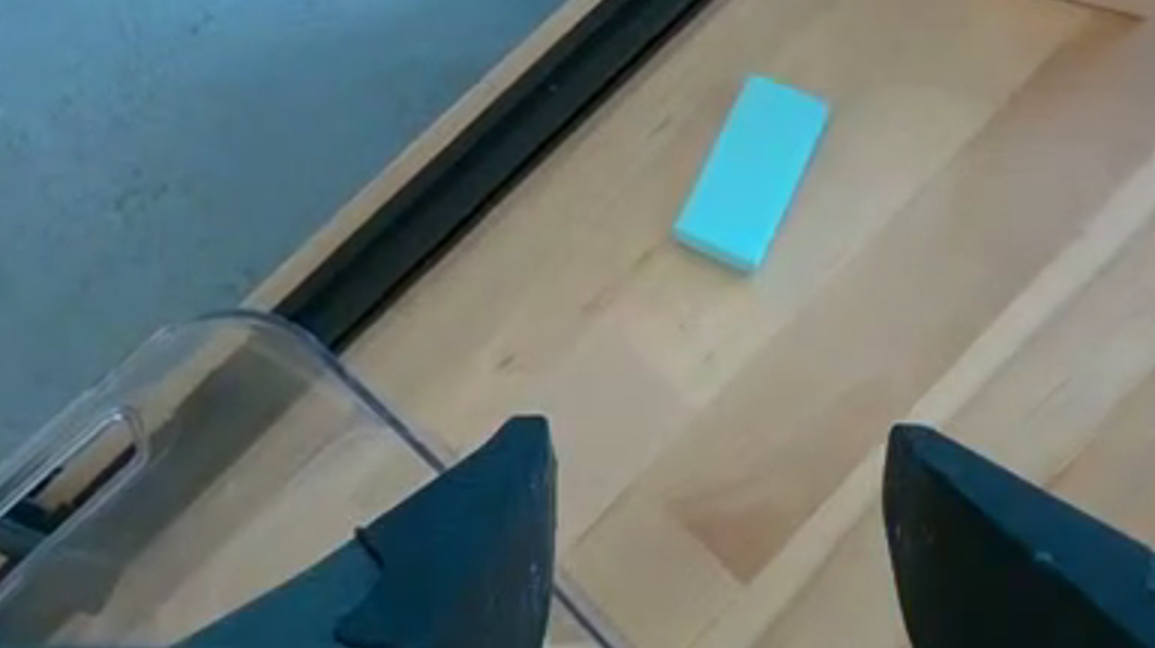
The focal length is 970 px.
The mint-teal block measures 3.3 cm across.
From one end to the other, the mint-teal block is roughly 6.4 cm.
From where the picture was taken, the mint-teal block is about 32.1 cm away.
